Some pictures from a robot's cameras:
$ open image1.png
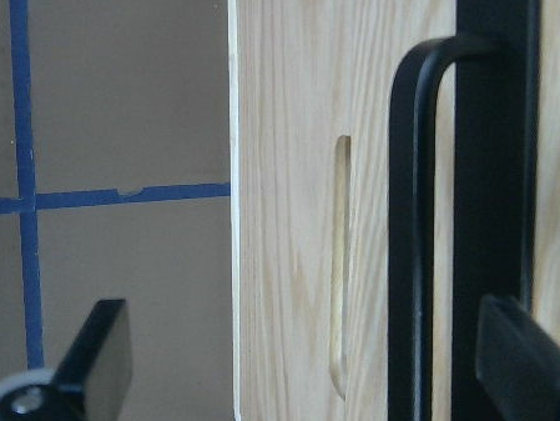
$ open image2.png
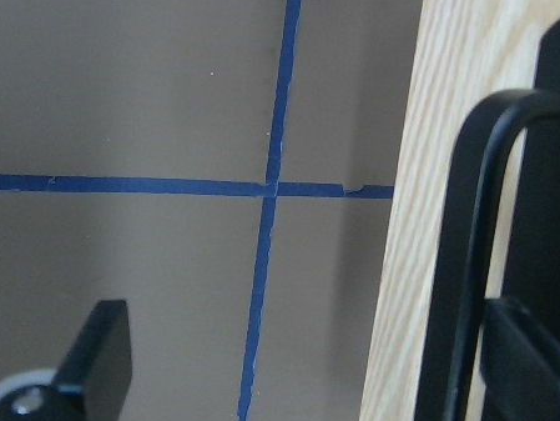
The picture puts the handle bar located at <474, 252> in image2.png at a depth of 13.9 centimetres.
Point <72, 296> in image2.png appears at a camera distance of 36.0 centimetres.
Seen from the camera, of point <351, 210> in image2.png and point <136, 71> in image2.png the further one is point <351, 210> in image2.png.
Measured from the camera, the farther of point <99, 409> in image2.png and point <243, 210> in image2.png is point <243, 210> in image2.png.
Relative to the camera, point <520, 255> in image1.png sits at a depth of 15.9 centimetres.
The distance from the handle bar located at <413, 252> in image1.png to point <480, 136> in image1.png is 4.1 centimetres.
